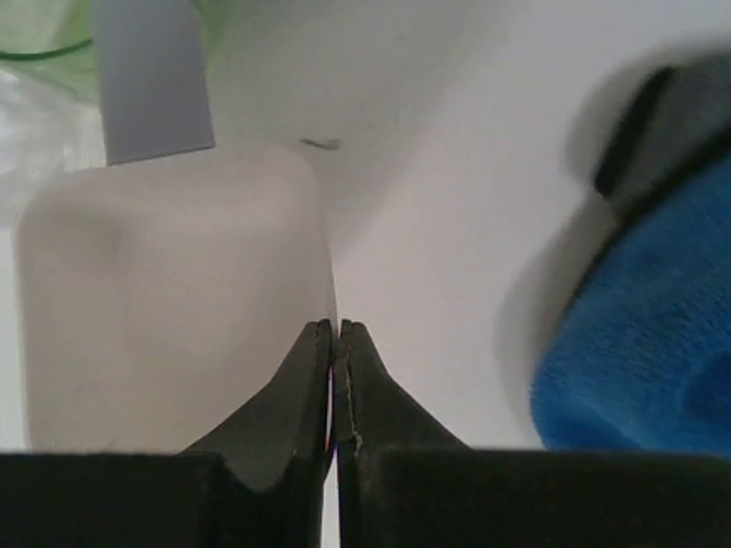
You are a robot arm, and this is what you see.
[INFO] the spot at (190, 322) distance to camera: 159 mm
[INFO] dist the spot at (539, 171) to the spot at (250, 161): 119 mm
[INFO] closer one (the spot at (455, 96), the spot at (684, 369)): the spot at (684, 369)
